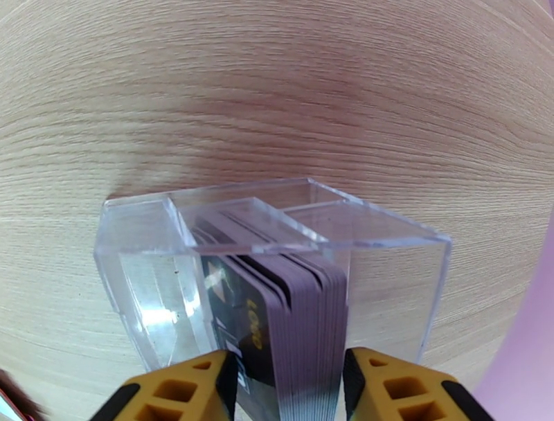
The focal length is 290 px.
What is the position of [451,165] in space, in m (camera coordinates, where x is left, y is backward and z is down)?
(-0.086, -0.133, -0.027)

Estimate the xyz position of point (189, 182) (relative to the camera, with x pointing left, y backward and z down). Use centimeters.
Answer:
(4.0, -11.4, -1.4)

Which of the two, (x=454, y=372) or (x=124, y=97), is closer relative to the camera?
(x=124, y=97)

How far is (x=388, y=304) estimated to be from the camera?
156 mm

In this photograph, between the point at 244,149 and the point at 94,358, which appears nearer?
the point at 244,149

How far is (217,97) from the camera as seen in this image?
4.12 inches

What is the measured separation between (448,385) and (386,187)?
0.09 metres

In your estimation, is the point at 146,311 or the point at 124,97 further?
the point at 146,311

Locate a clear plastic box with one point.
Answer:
(138, 277)

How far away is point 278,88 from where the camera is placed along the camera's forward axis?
0.353 ft

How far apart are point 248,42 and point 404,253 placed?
0.13 meters

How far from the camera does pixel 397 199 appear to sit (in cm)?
13.4

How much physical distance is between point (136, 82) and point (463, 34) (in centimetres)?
16.3

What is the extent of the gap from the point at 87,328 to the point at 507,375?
1.561 feet

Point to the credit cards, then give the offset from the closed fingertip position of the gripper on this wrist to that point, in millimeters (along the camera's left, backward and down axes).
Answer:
[304, 305], offset (-2, 20, -27)

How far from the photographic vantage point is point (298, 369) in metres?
0.07

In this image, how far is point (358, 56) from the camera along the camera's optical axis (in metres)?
0.11

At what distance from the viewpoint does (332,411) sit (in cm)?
8.7

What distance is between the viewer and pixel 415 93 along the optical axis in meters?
0.12
